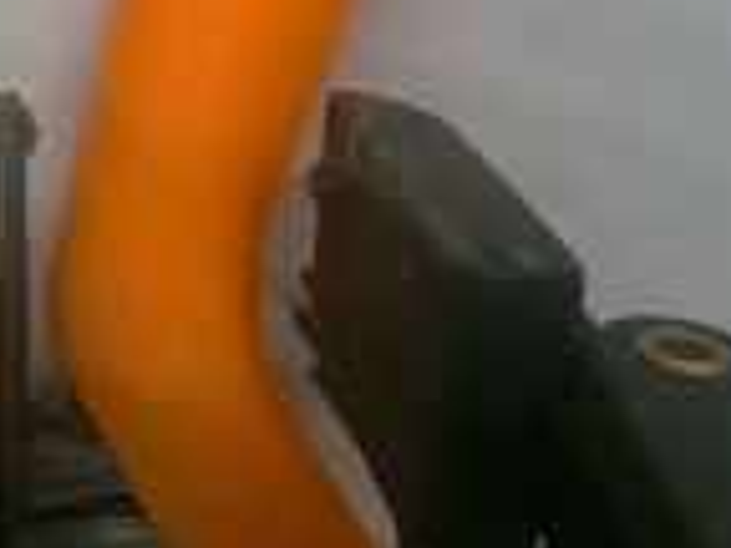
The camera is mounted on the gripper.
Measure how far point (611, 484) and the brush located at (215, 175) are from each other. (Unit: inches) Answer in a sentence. A string stretched from point (611, 484) to the brush located at (215, 175) would measure 1.6 inches.
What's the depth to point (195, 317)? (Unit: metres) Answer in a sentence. The camera is separated from point (195, 317) by 0.092 metres.
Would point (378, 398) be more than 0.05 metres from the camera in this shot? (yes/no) yes
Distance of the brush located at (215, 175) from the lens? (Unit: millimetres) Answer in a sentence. The camera is separated from the brush located at (215, 175) by 94 millimetres.
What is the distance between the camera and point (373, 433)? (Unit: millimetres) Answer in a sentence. Relative to the camera, point (373, 433) sits at a depth of 88 millimetres.
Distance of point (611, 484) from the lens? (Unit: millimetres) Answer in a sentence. The depth of point (611, 484) is 69 millimetres.
